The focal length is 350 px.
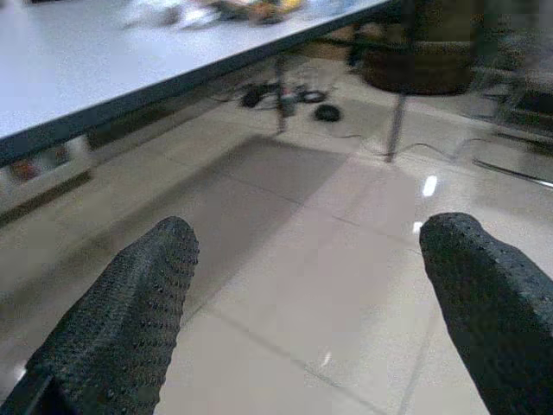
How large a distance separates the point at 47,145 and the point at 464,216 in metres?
0.301

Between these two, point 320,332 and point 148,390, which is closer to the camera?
point 148,390

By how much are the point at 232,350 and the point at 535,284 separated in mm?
861

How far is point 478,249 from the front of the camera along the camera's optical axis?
0.077 m

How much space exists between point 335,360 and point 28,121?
30.27 inches

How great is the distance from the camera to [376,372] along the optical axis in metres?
0.794

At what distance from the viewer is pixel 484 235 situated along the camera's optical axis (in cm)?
8.2

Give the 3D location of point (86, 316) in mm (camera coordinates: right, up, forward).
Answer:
(-33, -19, 60)

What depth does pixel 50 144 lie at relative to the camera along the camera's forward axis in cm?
27.9

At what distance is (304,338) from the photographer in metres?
0.865

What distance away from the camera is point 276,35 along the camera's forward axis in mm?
484

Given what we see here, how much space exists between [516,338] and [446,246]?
0.096 feet

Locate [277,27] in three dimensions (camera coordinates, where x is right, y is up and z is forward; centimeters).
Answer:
(0.1, 26.9, 52.2)

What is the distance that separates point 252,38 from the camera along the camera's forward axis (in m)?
0.466

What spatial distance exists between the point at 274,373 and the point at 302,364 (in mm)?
69

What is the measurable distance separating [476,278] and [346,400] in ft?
2.594

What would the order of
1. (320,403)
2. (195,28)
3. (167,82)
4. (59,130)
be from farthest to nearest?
(320,403) > (195,28) > (167,82) > (59,130)

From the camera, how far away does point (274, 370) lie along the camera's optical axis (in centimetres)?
80.5

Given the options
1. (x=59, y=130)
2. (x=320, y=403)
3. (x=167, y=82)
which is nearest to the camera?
(x=59, y=130)

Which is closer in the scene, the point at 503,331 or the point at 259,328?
the point at 503,331

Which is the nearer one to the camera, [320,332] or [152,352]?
[152,352]

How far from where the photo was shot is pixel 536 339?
0.059m

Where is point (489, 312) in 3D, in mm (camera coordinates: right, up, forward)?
(42, -21, 69)
